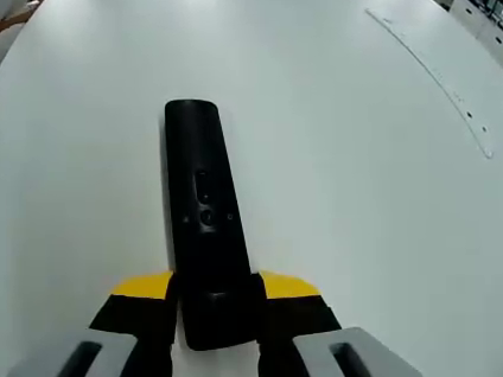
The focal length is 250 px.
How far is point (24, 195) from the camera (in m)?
0.145
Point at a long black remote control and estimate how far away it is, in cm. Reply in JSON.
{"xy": [214, 276], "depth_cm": 10.6}
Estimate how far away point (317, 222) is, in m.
0.136
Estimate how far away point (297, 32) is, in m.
0.240
